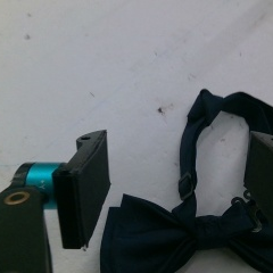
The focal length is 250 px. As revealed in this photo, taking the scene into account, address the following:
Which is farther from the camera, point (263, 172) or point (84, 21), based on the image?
point (84, 21)

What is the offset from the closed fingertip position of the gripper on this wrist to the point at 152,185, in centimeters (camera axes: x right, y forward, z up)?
(-0.6, 5.0, -2.4)

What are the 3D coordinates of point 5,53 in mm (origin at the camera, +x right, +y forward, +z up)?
(-123, 240, 78)

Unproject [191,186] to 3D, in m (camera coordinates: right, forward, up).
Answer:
(0.033, 0.147, -0.031)

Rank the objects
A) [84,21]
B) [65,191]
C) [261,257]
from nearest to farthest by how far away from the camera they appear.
1. [65,191]
2. [261,257]
3. [84,21]

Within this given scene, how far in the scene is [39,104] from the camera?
20.7 cm

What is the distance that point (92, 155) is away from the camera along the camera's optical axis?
87 millimetres

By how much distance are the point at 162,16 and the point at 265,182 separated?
202 millimetres

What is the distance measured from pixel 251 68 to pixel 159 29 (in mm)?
92

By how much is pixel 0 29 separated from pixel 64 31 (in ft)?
0.225

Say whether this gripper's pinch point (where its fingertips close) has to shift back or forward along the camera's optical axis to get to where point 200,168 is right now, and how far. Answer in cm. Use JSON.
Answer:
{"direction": "forward", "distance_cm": 5.1}

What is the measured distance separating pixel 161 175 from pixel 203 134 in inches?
1.69

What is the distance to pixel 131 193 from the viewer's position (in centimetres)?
16.2

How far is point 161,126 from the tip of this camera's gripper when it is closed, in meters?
0.071

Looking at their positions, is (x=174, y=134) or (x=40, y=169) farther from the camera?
(x=174, y=134)

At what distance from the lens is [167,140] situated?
17.6cm

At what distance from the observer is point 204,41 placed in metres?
0.216

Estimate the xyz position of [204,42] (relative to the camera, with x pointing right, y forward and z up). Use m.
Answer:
(0.060, 0.215, 0.083)

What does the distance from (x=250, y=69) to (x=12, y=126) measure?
196 millimetres

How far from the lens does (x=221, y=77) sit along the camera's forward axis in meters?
0.195

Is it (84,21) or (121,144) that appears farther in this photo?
(84,21)

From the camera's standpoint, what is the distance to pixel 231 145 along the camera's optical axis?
0.552 feet

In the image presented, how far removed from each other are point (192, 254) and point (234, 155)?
0.233ft

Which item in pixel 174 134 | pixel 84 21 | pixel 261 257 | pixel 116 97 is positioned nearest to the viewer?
pixel 261 257

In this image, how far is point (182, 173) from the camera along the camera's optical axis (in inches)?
6.24

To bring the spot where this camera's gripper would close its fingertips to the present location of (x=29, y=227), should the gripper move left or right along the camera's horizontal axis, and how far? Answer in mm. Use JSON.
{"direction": "left", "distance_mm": 42}

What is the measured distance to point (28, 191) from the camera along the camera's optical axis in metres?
0.070
